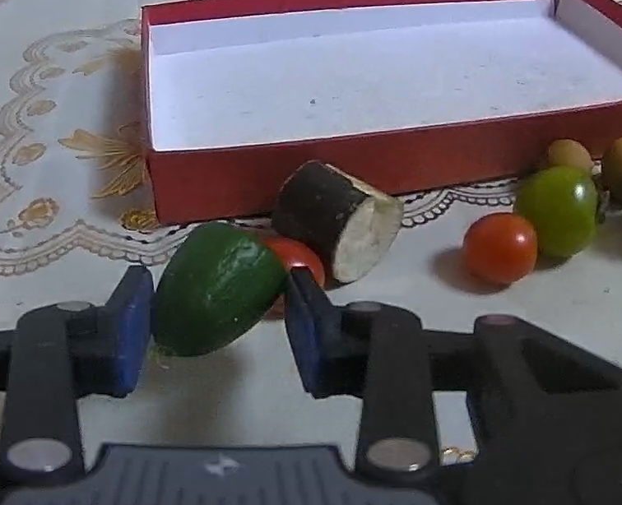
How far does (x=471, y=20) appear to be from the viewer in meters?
0.420

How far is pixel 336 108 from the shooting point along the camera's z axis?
322 mm

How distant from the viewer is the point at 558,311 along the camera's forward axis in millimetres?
213

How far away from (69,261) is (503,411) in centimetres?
18.9

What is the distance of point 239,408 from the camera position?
0.183 m

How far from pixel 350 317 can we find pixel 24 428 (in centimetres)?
6.2

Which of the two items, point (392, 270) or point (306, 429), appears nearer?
point (306, 429)

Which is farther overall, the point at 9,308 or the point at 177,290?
the point at 9,308

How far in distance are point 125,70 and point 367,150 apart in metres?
0.196

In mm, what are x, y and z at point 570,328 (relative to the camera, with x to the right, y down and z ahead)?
(93, 30, 206)

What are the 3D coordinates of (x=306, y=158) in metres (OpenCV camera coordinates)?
(-0.002, -0.038, 0.245)

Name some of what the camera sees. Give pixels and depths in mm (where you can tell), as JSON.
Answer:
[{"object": "green avocado", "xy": [217, 302], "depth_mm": 151}, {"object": "empty red box", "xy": [435, 158], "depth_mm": 259}, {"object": "red tomato", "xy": [301, 257]}]

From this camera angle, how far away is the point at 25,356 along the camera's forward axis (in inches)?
3.27

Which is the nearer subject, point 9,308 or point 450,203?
point 9,308

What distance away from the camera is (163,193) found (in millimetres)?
242

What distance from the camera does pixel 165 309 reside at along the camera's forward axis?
0.499 feet

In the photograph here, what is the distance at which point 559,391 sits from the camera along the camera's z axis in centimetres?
8.8

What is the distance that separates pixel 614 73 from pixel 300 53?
0.213 m
